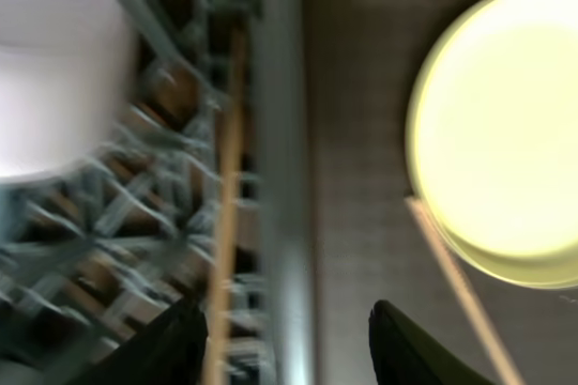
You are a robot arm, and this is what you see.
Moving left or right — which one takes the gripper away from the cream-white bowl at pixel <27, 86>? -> right
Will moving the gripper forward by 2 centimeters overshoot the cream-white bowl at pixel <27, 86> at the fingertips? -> No
